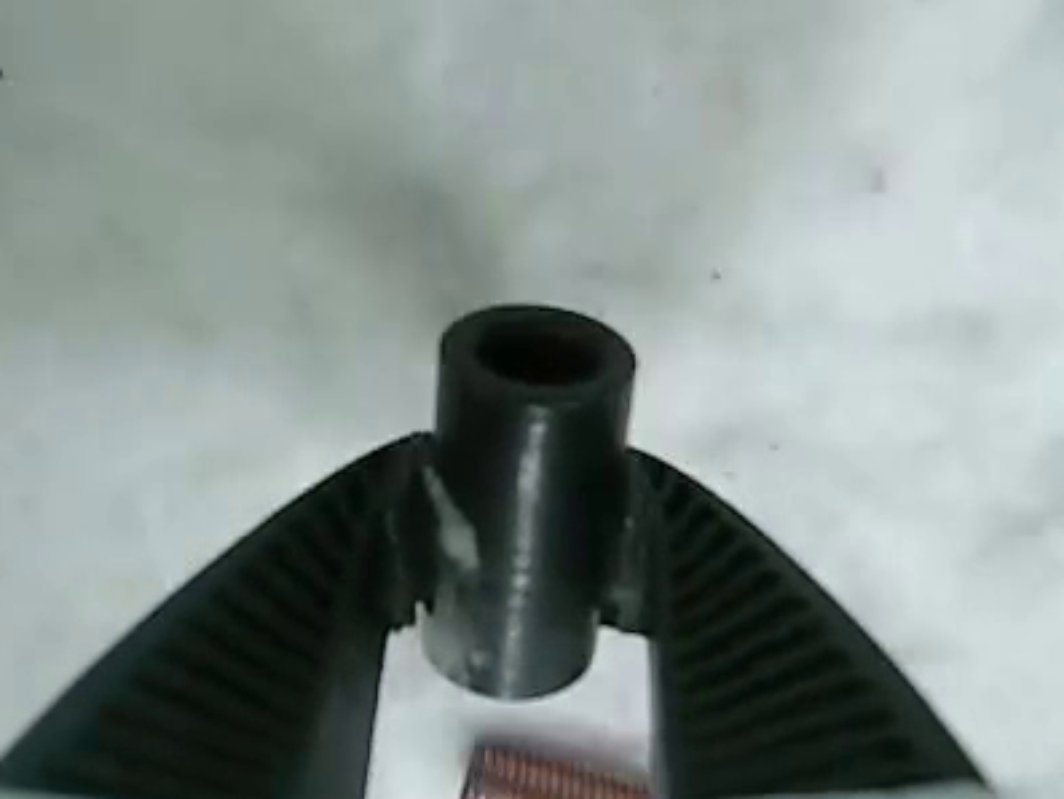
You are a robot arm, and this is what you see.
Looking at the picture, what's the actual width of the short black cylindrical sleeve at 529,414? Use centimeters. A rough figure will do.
~2 cm

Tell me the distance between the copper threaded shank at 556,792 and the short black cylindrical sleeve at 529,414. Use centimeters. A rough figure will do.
~7 cm

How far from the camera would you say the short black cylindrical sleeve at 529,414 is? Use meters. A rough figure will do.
~0.10 m

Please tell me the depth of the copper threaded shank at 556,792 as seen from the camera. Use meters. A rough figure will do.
~0.15 m

